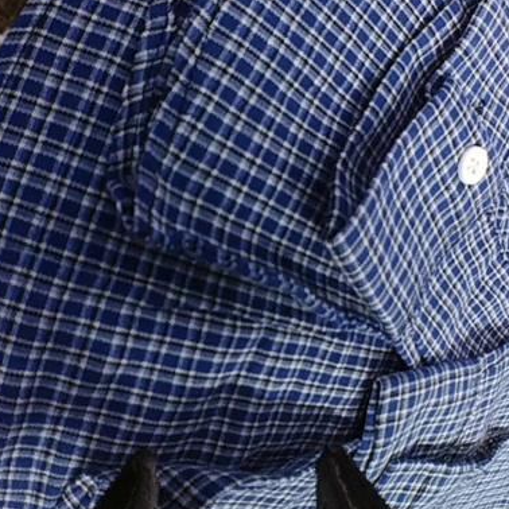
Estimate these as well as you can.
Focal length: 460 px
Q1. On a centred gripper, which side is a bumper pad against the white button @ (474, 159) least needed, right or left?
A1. Left

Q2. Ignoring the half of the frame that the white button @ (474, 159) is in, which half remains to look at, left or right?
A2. Left

